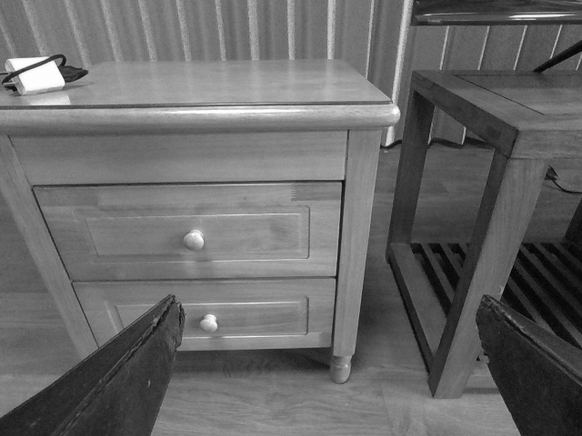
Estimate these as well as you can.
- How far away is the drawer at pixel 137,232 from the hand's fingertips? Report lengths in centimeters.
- 41.4 cm.
